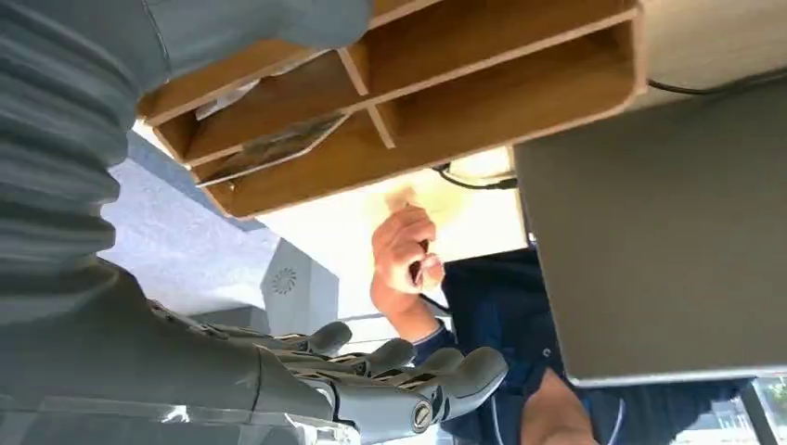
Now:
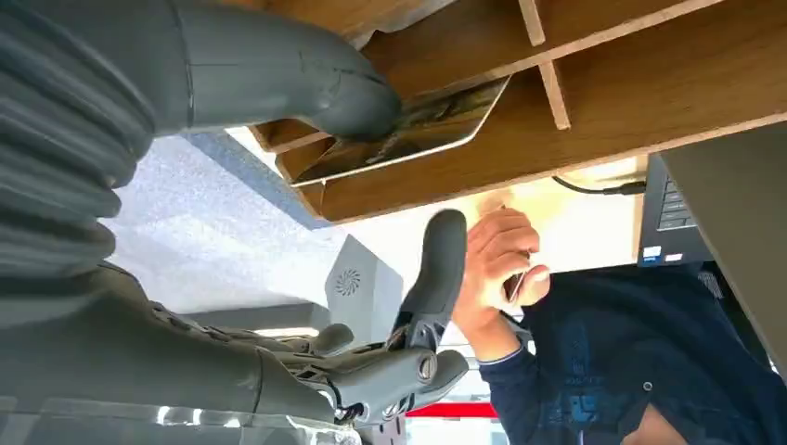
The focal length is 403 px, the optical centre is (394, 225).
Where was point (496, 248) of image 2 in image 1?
[401, 241]
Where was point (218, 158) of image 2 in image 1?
[142, 160]
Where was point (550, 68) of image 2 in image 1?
[374, 109]
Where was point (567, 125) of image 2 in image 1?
[393, 146]
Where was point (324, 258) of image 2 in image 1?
[261, 259]
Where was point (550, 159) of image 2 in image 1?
[384, 168]
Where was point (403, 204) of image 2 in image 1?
[293, 201]
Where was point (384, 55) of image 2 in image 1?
[269, 93]
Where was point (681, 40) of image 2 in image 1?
[465, 89]
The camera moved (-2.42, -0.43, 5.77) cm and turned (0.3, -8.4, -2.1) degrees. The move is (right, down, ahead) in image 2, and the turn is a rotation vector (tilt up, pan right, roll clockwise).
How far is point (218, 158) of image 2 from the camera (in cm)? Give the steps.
Match in image 1: (142, 160)
Lens distortion: small
Without the rotation = (142, 160) rotated by (-0.3, 8.4, 2.1) degrees = (220, 159)
Shift in x = 220 - 218 = 2 px, too small to triangulate
Estimated depth: about 169.3 cm
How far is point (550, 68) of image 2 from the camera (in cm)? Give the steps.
Match in image 1: (374, 109)
Lens distortion: small
Without the rotation = (374, 109) rotated by (-0.3, 8.4, 2.1) degrees = (437, 111)
Shift in x = 437 - 550 = -113 px
Pixels from centre = 437 - 394 = 43 px
Depth = (focal length * move right - pixels from centre * move ahead) / shift = (403 * (-2.42) - 43 * 5.77) / (-113) = (-975.26 - 248.11) / (-113) = -1223.37 / (-113) = 10.8 cm
